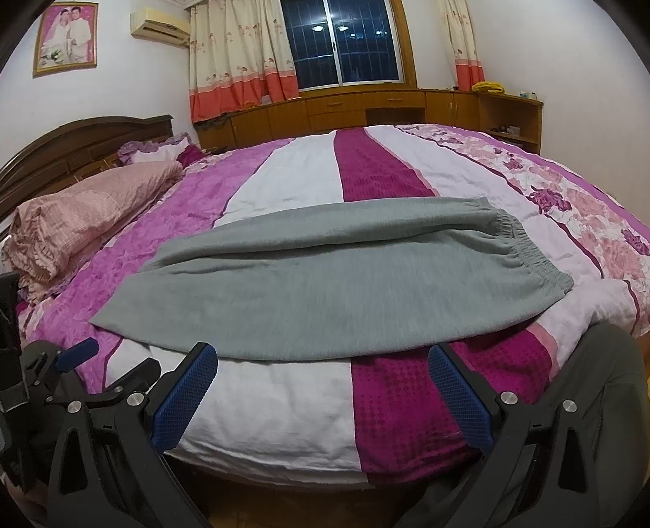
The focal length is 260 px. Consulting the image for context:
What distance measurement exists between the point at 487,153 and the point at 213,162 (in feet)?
4.67

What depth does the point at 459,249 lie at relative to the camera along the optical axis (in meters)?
0.28

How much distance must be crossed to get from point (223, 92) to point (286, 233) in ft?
8.50

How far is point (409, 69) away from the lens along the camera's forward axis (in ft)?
6.78

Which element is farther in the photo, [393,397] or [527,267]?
[527,267]

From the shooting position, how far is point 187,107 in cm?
194.1

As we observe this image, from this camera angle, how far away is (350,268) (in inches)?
11.39

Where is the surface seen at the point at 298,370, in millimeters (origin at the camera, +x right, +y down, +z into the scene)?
(-22, 88, 198)

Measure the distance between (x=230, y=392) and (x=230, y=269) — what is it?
179mm

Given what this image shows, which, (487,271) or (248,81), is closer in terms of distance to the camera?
(487,271)

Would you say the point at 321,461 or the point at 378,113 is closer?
the point at 321,461

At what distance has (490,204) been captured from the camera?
0.36 meters

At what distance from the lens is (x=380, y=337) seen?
20.7 cm

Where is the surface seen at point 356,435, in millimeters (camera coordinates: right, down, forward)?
(23, 124, 154)

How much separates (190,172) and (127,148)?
0.60 m

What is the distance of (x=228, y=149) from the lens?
87.47 inches

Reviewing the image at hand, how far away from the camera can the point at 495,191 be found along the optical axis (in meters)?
0.41
